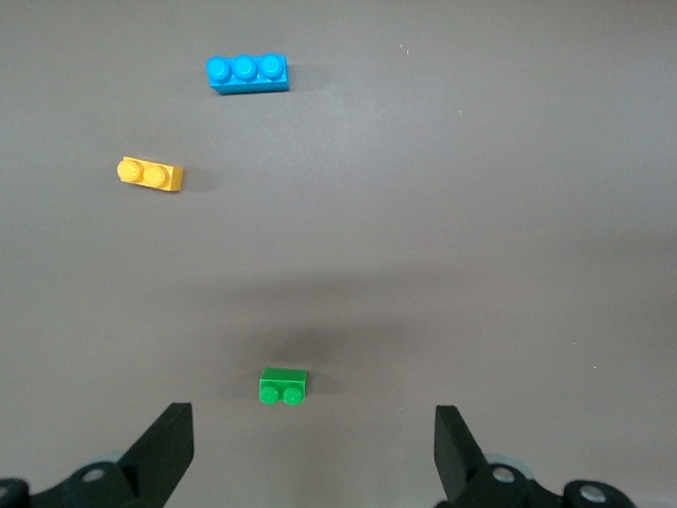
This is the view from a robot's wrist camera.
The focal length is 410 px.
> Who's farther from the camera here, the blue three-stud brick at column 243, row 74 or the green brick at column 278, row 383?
My answer is the green brick.
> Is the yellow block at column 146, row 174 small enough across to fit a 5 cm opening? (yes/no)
Yes.
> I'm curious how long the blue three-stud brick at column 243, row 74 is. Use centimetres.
Maybe 9.4 cm.
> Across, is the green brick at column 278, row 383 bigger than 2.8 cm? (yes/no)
Yes.
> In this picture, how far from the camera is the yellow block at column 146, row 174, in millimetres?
Roughly 505 mm from the viewpoint.
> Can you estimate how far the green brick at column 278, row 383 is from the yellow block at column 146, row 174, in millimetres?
approx 322 mm
